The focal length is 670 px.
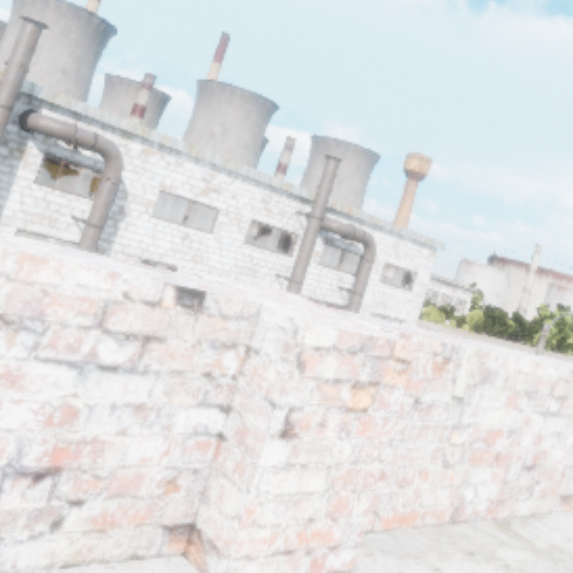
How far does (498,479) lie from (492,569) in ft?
2.13

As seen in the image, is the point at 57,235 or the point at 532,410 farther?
the point at 57,235

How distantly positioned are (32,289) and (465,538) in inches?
92.5

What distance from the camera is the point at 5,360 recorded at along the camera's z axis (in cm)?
171

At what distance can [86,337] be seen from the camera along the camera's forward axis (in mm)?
1837

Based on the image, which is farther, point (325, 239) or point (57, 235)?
point (325, 239)

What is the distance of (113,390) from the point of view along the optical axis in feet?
6.36

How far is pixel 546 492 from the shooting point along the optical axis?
3973 millimetres

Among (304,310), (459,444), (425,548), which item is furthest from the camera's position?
(459,444)

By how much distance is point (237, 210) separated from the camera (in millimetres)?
26626

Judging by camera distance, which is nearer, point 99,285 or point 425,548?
point 99,285

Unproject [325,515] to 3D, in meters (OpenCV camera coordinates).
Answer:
(0.13, 0.71, 2.37)

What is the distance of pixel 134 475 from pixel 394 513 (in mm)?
1344

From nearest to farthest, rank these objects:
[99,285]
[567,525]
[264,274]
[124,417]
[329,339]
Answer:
[99,285] → [124,417] → [329,339] → [567,525] → [264,274]

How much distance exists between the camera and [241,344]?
86.8 inches

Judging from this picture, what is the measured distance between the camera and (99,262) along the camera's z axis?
193 centimetres

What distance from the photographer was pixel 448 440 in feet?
10.4

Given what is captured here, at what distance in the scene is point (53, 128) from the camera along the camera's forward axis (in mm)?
19746

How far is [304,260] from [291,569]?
1018 inches

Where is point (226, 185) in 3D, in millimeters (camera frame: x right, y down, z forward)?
(-2349, -4095, 25962)

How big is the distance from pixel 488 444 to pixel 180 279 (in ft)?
6.44

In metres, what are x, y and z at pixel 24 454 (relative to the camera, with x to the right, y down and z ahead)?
(-0.67, 0.41, 1.82)

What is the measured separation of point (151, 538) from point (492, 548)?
5.62ft
